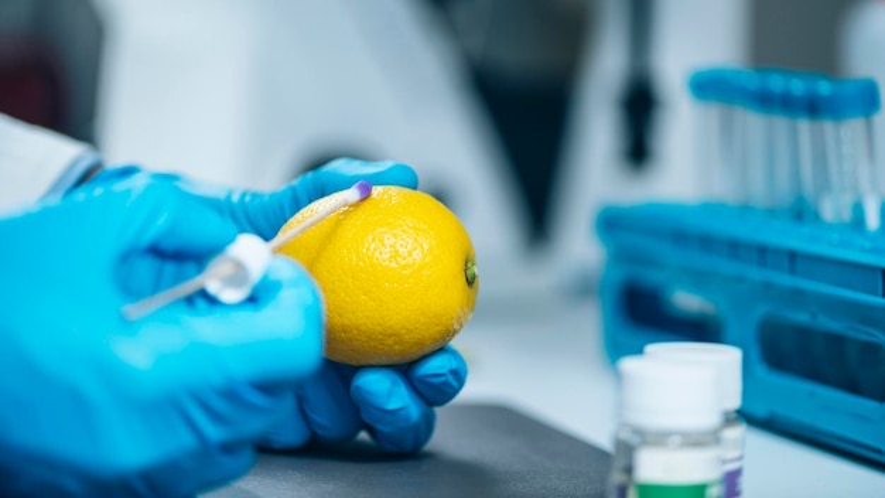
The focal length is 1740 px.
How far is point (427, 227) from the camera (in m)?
0.609
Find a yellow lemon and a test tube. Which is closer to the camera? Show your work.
Yellow lemon: pixel (388, 275), depth: about 59.7 cm
Test tube: pixel (848, 152), depth: about 75.8 cm
Comparison: 59.7 < 75.8
Closer: yellow lemon
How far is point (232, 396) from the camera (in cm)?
50.3
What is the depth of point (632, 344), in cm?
85.4
